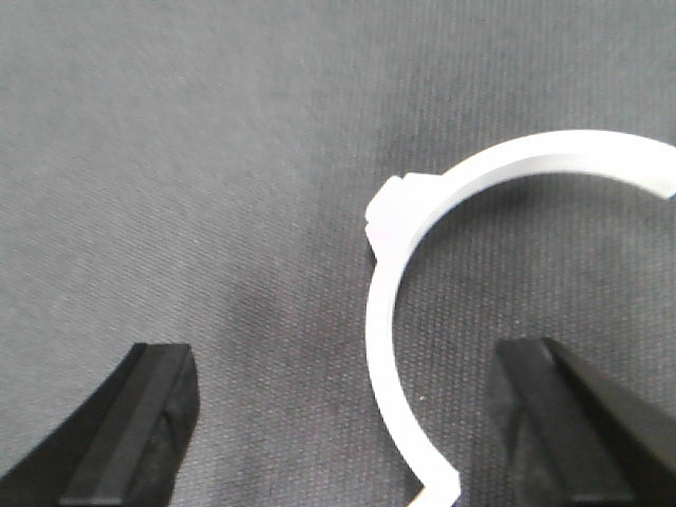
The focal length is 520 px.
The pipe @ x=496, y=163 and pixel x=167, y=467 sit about 11.5 centimetres from each other.
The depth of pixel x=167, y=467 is 9.0 centimetres.
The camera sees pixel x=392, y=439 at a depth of 17.7 centimetres.
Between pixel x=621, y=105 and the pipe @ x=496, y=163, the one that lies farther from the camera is pixel x=621, y=105.
